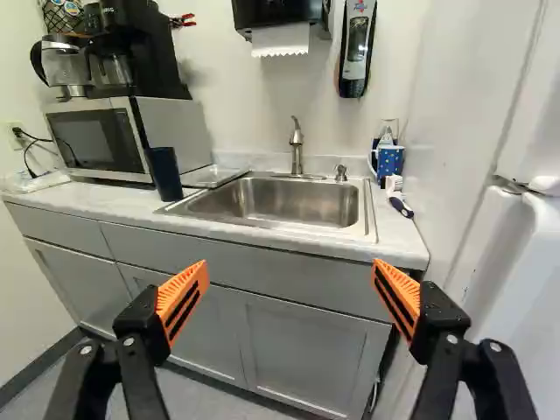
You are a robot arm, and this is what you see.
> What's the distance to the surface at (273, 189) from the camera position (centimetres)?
92.5
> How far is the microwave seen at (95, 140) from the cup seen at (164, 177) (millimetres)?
393
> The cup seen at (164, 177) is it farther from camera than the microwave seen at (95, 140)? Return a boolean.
false
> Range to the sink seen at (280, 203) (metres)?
0.935
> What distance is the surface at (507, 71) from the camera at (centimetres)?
23.0
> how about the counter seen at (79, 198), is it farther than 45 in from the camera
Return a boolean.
false
